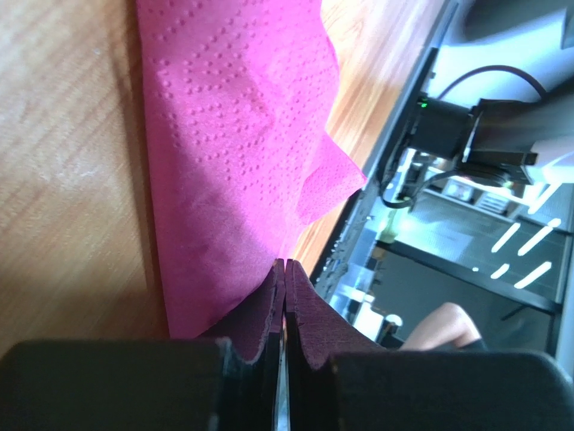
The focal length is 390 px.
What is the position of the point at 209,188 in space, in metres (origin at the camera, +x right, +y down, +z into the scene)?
(-0.016, -0.006, 0.080)

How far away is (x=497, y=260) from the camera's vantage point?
3.987 m

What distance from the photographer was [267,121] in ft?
0.262

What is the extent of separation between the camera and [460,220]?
166.01 inches

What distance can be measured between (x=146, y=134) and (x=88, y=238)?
20mm

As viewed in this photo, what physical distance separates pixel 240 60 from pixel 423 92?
1.521 ft

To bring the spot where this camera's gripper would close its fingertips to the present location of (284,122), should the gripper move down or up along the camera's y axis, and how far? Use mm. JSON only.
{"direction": "up", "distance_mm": 41}

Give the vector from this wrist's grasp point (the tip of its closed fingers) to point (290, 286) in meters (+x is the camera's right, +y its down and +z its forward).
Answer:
(0.002, 0.000, -0.037)

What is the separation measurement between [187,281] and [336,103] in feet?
0.381

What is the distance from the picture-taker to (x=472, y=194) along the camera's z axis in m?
4.292

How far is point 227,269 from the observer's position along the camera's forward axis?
0.096 m

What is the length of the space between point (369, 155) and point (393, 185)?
5.79 inches

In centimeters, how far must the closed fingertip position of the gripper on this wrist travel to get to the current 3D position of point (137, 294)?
7.2

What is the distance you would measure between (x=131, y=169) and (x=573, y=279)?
448.4 centimetres

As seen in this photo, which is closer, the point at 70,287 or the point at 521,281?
the point at 70,287

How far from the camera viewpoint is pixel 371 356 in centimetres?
3.2

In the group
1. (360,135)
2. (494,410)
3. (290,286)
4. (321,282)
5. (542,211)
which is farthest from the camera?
(542,211)

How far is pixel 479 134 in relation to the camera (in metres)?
0.414

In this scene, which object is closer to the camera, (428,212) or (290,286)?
(290,286)

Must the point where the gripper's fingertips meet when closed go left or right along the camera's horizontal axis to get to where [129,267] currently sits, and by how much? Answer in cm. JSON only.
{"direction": "left", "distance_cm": 3.1}

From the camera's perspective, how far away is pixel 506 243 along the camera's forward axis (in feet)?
13.238

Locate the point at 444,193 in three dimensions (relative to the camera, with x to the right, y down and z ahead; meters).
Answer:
(1.770, -0.245, 4.365)

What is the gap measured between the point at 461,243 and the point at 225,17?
447.5 cm

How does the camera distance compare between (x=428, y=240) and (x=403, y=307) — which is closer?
(x=403, y=307)

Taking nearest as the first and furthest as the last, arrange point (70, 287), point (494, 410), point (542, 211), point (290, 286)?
1. point (494, 410)
2. point (70, 287)
3. point (290, 286)
4. point (542, 211)

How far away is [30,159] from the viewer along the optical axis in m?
0.050

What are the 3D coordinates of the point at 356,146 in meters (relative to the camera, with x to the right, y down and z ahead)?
(0.047, -0.047, 0.264)
